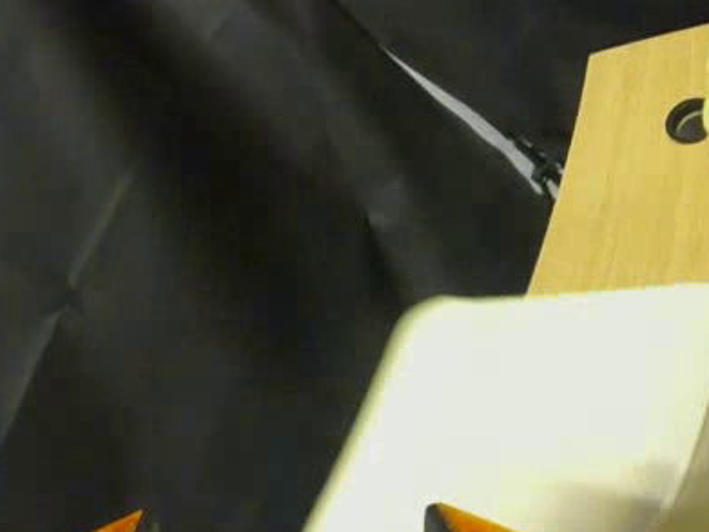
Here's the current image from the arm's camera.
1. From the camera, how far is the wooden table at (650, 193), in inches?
19 in
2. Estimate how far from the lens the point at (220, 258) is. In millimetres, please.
715 mm
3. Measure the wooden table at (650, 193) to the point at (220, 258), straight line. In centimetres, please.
49 cm
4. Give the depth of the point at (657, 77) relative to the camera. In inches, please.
21 in
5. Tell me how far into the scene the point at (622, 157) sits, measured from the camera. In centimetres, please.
53 cm
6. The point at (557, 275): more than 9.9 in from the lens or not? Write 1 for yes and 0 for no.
1
